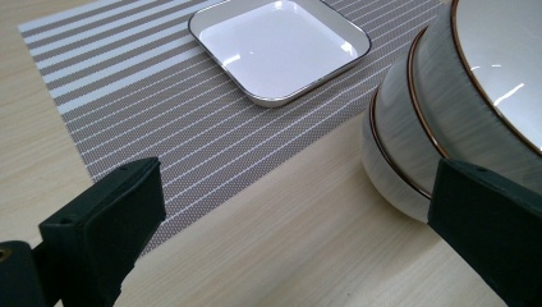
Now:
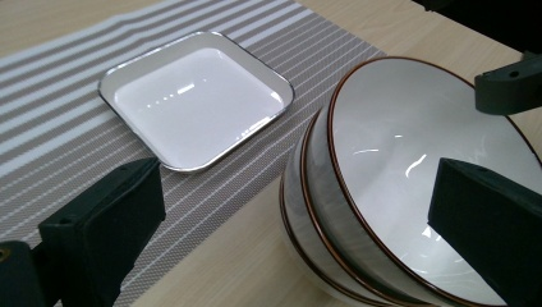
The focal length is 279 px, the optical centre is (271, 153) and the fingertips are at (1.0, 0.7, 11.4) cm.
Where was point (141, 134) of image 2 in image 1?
[226, 69]
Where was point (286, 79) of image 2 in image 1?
[364, 31]
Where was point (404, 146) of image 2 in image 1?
[502, 75]
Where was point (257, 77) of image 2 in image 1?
[332, 29]
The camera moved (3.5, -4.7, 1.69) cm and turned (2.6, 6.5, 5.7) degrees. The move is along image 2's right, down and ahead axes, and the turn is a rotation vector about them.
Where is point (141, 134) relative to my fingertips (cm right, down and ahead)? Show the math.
In image 1: (226, 69)
Lens distortion: small
Without the rotation = (226, 69) rotated by (-2.6, -6.5, -5.7) degrees = (186, 87)
Shift in y = 87 - 134 = -47 px
Pixels from centre = 87 - 153 = -66 px
Depth = (focal length × move down - pixels from centre × move ahead) / shift = (279 × (-4.7) - (-66) × 1.69) / (-47) = (-1311.3 - (-111.54)) / (-47) = -1199.76 / (-47) = 25.5 cm
Right of the camera = (x - centre x) × depth / focal length = (141 - 271) × 25.5 / 279 = -11.9 cm
Down from the camera = (y - centre y) × depth / focal length = (134 - 153) × 25.5 / 279 = -1.7 cm
Offset = (right, down, depth) - fingertips = (-11.9, -1.7, 25.5) - (1.0, 0.7, 11.4) = (-12.9, -2.4, 14.1) cm
Would closing now pinch that exact spot? no
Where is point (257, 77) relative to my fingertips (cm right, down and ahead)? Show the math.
In image 1: (332, 29)
Lens distortion: small
Without the rotation = (332, 29) rotated by (-2.6, -6.5, -5.7) degrees = (287, 42)
Shift in y = 42 - 77 = -35 px
Pixels from centre = 42 - 153 = -111 px
Depth = (focal length × move down - pixels from centre × move ahead) / shift = (279 × (-4.7) - (-111) × 1.69) / (-35) = (-1311.3 - (-187.59)) / (-35) = -1123.71 / (-35) = 32.1 cm
Right of the camera = (x - centre x) × depth / focal length = (257 - 271) × 32.1 / 279 = -1.6 cm
Down from the camera = (y - centre y) × depth / focal length = (77 - 153) × 32.1 / 279 = -8.7 cm
Offset = (right, down, depth) - fingertips = (-1.6, -8.7, 32.1) - (1.0, 0.7, 11.4) = (-2.6, -9.4, 20.7) cm
Would closing now pinch that exact spot? no
